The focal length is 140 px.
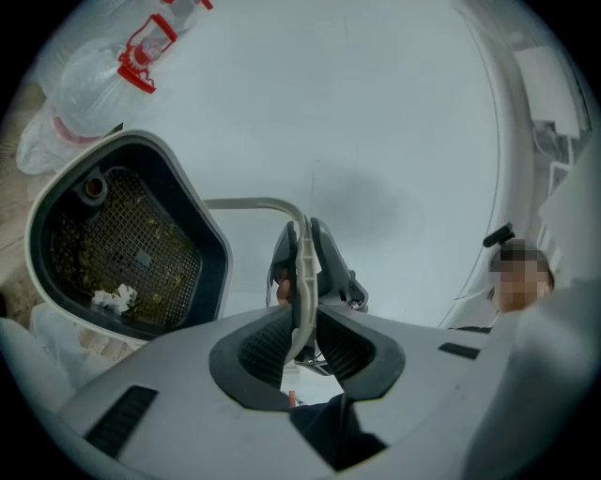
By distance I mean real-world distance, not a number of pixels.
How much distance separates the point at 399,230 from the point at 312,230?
0.276 m

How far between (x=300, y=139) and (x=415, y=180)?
0.283 meters

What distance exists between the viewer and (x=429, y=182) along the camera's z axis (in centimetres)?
26.2

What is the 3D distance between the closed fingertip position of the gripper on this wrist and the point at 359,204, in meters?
0.257

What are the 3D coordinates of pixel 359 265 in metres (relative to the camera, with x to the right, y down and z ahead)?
(0.141, 0.067, 0.329)

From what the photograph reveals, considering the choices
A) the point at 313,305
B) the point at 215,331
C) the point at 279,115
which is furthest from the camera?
the point at 279,115

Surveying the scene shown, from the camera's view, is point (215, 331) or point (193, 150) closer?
point (215, 331)

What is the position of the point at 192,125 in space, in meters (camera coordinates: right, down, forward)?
(-0.304, -0.320, 0.274)

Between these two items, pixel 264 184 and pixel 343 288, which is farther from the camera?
pixel 264 184

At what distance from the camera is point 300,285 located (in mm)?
114

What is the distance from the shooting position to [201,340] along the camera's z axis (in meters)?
0.051

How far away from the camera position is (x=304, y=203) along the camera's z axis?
1.031 ft

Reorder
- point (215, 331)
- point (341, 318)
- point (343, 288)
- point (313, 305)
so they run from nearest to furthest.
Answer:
point (215, 331) < point (341, 318) < point (313, 305) < point (343, 288)

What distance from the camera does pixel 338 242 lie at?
32.4cm

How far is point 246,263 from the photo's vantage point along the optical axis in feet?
1.147

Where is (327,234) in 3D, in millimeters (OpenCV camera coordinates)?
(24, -3, 131)

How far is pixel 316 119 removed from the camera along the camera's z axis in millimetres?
261

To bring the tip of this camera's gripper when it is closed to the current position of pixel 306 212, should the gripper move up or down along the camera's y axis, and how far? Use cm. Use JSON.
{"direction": "up", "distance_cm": 11.3}

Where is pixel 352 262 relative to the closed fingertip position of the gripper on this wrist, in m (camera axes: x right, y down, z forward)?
(0.116, 0.004, 0.219)

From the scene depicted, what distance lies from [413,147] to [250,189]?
1.337ft

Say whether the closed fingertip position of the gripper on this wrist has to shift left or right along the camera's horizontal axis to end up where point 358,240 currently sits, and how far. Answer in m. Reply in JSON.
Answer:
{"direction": "right", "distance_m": 0.124}

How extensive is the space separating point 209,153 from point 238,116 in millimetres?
120

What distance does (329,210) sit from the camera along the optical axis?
0.310 m

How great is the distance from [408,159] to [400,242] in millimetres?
198

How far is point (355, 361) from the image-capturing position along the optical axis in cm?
6.4

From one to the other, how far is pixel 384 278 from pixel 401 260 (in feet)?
0.211

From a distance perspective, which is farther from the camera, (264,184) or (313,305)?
(264,184)
